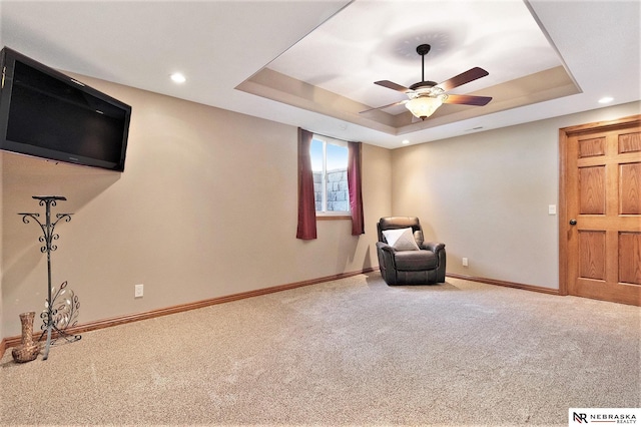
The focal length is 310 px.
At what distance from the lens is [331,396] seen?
174 centimetres

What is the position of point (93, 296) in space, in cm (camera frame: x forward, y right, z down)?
(279, -205, 75)

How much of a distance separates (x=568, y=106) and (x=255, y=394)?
4316 mm

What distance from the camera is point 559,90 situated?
10.6 feet

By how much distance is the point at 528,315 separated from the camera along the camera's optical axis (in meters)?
3.10

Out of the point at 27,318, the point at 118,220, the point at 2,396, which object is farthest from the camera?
the point at 118,220

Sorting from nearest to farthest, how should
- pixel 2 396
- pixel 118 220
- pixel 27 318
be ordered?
pixel 2 396, pixel 27 318, pixel 118 220

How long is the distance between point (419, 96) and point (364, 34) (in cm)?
73

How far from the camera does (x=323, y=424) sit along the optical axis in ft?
4.97

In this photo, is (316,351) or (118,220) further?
(118,220)

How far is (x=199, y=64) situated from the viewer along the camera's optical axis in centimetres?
253

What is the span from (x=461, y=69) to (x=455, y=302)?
8.48ft

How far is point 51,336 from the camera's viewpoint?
2561 millimetres

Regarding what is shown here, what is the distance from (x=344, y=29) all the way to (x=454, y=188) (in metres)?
3.24

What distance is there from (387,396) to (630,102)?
418 cm

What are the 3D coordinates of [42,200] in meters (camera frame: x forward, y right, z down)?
(2.46, -2.22, -0.10)

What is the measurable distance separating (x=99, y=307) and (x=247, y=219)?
1.70 meters

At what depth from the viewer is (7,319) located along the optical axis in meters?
2.43

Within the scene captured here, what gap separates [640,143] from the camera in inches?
135

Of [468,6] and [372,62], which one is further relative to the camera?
[372,62]

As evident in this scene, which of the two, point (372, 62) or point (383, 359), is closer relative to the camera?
point (383, 359)

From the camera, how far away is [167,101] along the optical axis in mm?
3203

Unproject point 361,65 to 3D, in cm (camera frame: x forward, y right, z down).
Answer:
(325, 43, -156)
